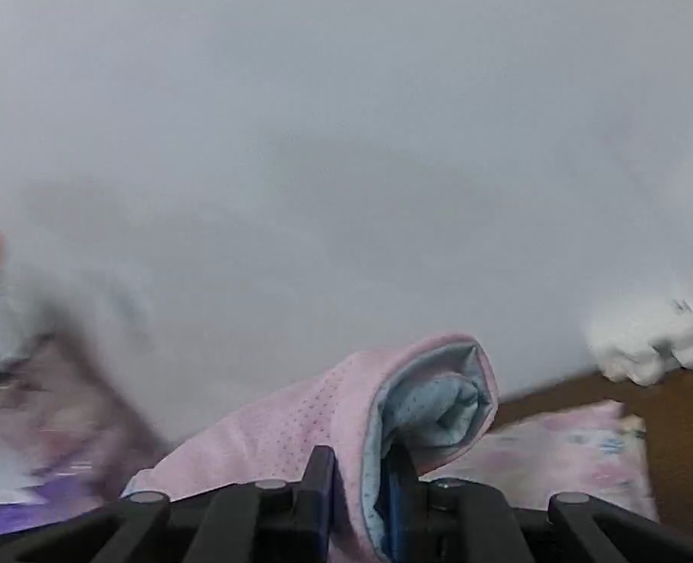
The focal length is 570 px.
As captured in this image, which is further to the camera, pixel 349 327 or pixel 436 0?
pixel 349 327

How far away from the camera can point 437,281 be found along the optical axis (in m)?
0.437

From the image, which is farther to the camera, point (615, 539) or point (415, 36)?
point (415, 36)

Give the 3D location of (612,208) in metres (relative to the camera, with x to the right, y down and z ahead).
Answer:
(0.190, -0.055, 0.374)

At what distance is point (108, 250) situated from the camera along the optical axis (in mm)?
504

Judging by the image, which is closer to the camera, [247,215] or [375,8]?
[375,8]

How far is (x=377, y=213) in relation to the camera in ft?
1.390

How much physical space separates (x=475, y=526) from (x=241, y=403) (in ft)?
1.620

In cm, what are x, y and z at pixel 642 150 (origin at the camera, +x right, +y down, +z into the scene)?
(20.4, -9.4, 34.8)

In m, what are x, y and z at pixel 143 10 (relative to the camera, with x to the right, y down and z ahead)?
(-0.155, -0.210, 0.381)

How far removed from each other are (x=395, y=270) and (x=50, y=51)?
1.157 ft

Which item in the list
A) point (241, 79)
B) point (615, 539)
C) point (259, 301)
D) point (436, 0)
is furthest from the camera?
point (259, 301)

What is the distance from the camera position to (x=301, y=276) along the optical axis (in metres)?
0.466

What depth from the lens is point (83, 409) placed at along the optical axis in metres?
0.563

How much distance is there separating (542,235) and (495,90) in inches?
4.41

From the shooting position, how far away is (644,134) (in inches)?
13.46

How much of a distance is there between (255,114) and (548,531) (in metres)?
0.379

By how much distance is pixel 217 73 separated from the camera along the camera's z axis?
1.303 ft

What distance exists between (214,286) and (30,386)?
0.764ft

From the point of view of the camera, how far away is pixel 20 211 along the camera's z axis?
1.669 ft

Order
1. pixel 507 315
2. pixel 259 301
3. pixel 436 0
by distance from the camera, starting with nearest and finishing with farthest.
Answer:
pixel 436 0
pixel 507 315
pixel 259 301

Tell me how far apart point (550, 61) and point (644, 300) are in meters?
0.197

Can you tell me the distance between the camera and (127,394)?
1.939ft
